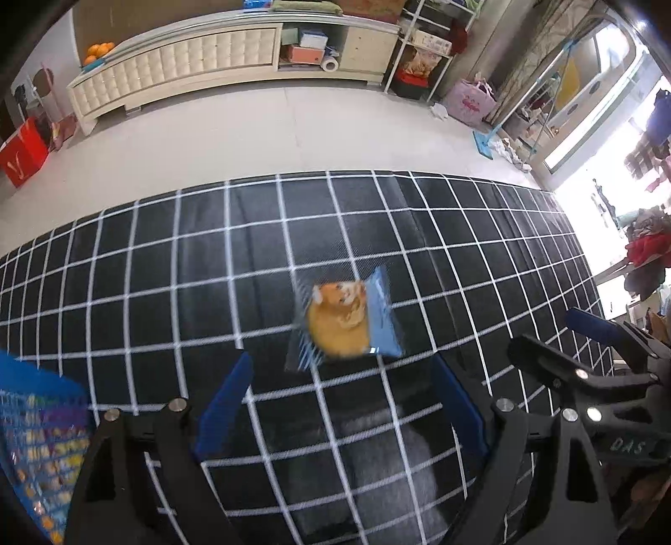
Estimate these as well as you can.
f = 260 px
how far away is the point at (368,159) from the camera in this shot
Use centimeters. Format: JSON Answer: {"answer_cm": 88.3}
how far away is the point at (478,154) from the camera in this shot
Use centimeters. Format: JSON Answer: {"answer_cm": 110.3}
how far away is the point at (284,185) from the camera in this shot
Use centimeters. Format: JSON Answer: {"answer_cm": 23.0}
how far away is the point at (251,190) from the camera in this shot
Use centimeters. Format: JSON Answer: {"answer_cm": 22.1}
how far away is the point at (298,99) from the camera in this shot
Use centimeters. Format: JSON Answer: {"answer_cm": 96.0}
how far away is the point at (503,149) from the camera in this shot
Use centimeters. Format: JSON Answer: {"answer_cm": 116.5}
